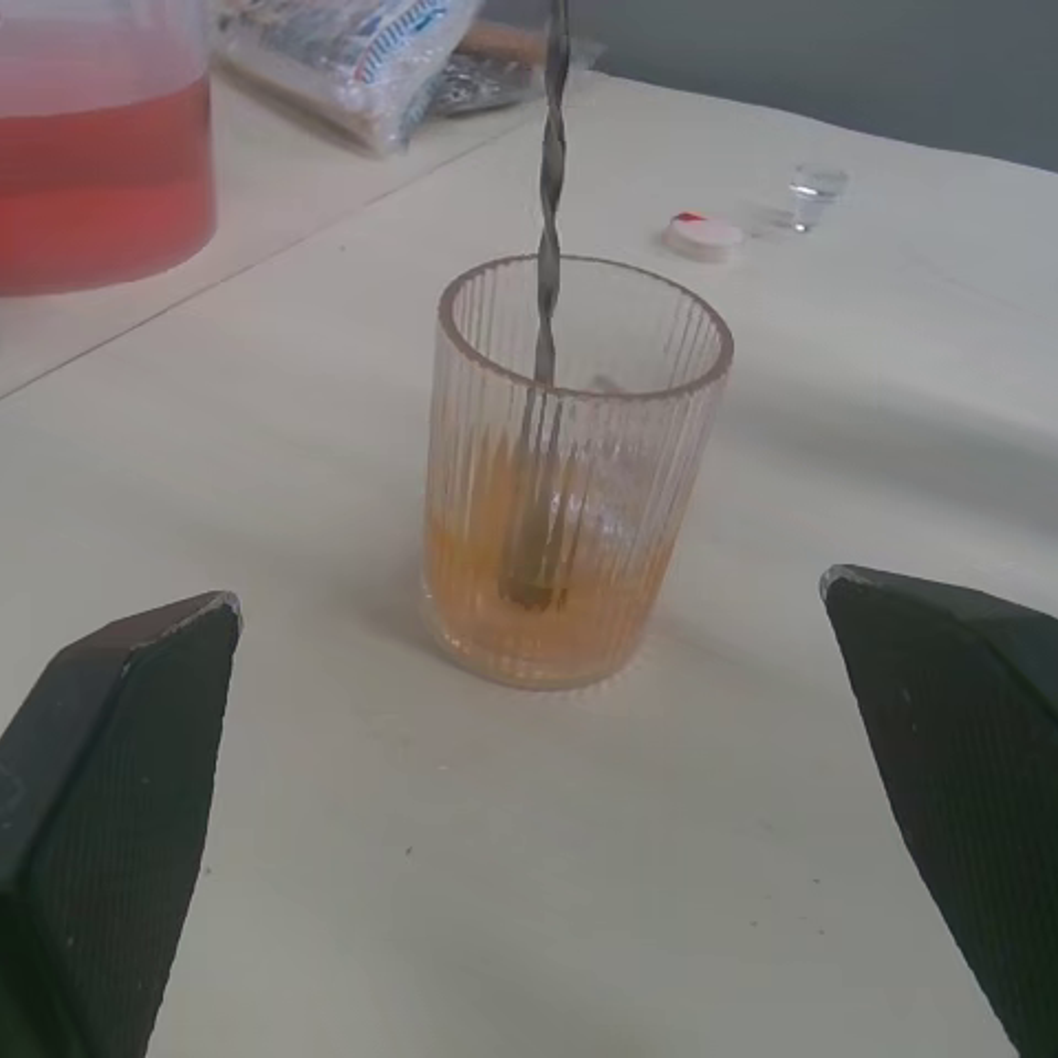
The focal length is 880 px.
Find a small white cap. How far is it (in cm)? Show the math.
Pixel: (697, 236)
Edges: (665, 230), (739, 247)
Span in pixels = √((739 - 665)² + (247 - 230)²) = 76 px
Actual span ≈ 3.8 cm
Depth = focal length × actual span / span in pixels = 880 × 3.8 / 76 = 44.0 cm
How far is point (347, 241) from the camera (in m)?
0.434
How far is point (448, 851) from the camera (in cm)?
19.2
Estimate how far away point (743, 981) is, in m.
0.171
